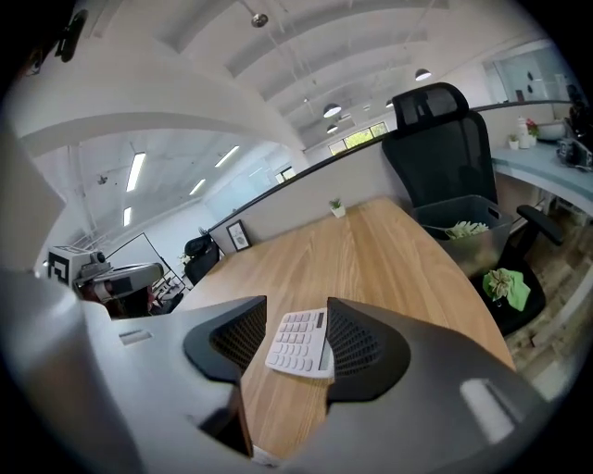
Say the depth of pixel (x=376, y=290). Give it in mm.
248
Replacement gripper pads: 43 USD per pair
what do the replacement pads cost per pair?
43 USD per pair
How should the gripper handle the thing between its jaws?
Close gently on its sides and keep it level, so the casing doesn't crack and the keys don't get pressed hard.
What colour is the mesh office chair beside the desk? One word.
Black
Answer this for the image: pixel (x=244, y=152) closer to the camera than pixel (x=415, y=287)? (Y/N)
N
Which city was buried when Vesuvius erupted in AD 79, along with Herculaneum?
Pompeii was buried in that eruption.
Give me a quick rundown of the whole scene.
A gripper is reaching over a wood-topped desk in a bright office with a white curved ceiling and hanging lamps. There's a small potted plant and a framed item by the desk partition. Next to the desk is an office chair with a see-through bin and some greenery on it.
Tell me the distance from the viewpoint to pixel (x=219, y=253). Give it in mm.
1346
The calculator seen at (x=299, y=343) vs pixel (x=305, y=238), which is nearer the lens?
calculator seen at (x=299, y=343)
